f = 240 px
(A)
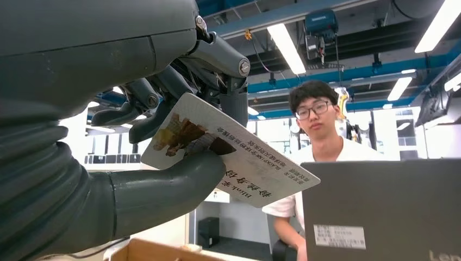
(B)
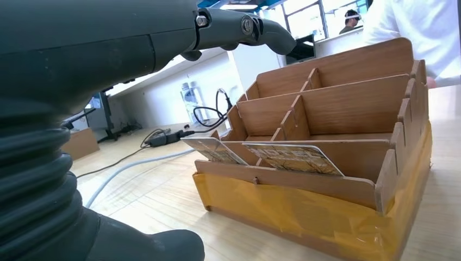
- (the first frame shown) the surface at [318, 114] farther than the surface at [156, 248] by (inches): 21
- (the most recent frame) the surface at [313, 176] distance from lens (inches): 7
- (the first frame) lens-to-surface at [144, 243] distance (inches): 13
